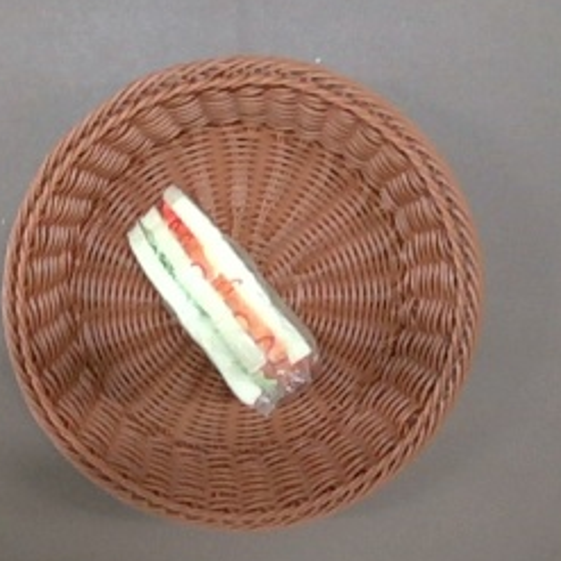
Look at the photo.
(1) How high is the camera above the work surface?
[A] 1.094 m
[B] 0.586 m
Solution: B
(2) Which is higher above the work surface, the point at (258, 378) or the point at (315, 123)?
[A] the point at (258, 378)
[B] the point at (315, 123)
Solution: A
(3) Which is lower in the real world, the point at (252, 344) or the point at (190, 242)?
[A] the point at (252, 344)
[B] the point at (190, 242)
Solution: B
